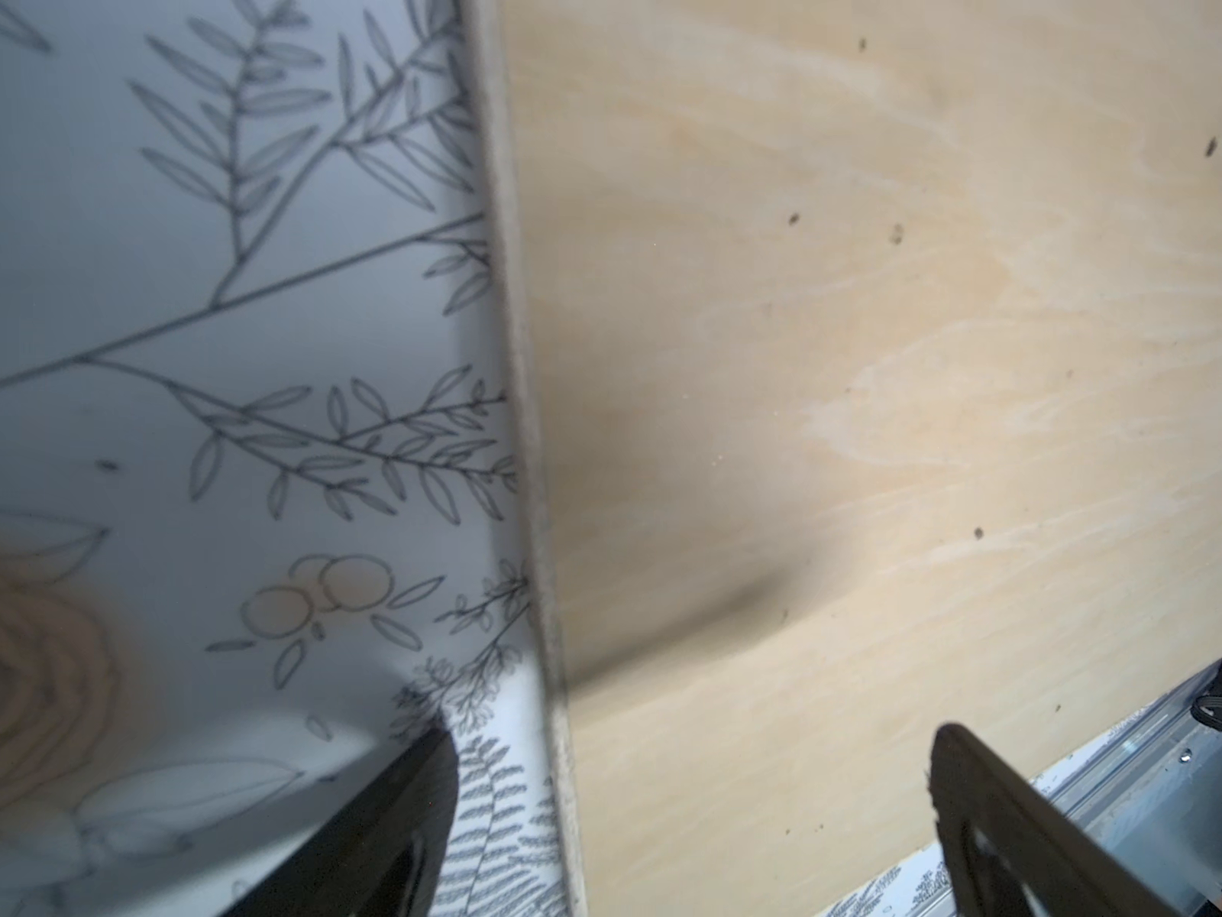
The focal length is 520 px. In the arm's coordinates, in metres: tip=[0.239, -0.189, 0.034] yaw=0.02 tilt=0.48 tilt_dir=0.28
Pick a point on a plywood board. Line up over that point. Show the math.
Plywood board: at (963, 367)
Where the gripper would land: (654, 686)
Gap right in the picture ≈ 0.069 m
Gap up in the picture ≈ 0.059 m
Picture right, in the arm's axes = (cos(yaw), sin(yaw)) = (cos(0.02), sin(0.02)) = (1.000, 0.020)
Picture up, in the arm's axes = (-sin(yaw), cos(yaw)) = (-0.020, 1.000)
Move = gap right × picture right + gap up × picture up = 0.069 × (1.000, 0.020) + 0.059 × (-0.020, 1.000) = (0.068, 0.060) m
Goal = tip + move = (0.239, -0.189) + (0.068, 0.060) = (0.307, -0.129) m
Length of the move = √(0.068² + 0.060²) = 0.091 m
Lined up before the move (within 0.02 m)? 0.091 ≥ 0.02, so no
